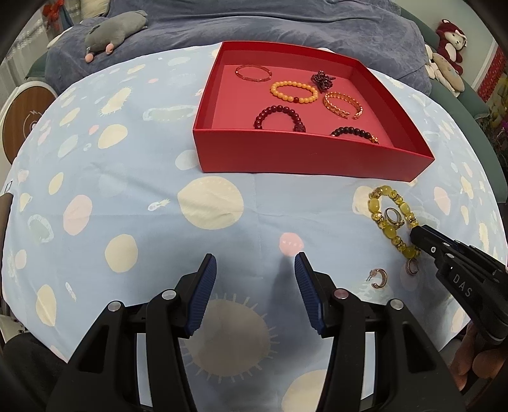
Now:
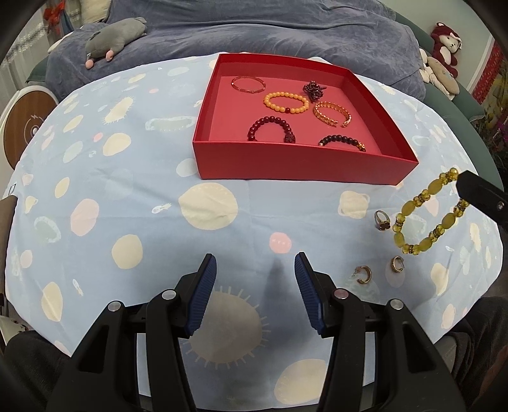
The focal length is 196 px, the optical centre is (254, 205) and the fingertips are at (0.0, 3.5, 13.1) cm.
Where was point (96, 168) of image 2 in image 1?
[90, 162]
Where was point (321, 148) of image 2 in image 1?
[333, 138]
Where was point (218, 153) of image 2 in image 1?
[221, 143]
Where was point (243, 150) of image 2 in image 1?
[249, 140]
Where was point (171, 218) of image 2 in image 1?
[169, 216]
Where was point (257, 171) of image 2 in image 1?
[264, 164]
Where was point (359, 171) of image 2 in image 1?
[373, 165]
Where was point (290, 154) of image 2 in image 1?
[300, 145]
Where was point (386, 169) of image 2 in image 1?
[400, 163]
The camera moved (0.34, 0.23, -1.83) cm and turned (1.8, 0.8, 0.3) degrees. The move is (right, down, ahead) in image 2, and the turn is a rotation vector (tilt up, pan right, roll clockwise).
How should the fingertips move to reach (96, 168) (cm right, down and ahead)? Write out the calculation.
Match in image 1: (90, 162)
Lens distortion: too large to triangulate
Depth ≈ 18.6 cm
Right of the camera ≈ -20.1 cm
Down from the camera ≈ -4.8 cm
From the fingertips = (right, down, depth) − fingertips = (-20.1, -4.8, 18.6) − (0.0, 3.5, 13.1) = (-20.1, -8.3, 5.5) cm
Between the fingers? no
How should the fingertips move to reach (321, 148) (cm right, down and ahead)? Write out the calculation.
Match in image 1: (333, 138)
Lens distortion: too large to triangulate
Depth ≈ 15.0 cm
Right of the camera ≈ 5.5 cm
Down from the camera ≈ -4.8 cm
From the fingertips = (right, down, depth) − fingertips = (5.5, -4.8, 15.0) − (0.0, 3.5, 13.1) = (5.5, -8.3, 1.9) cm
Between the fingers? no
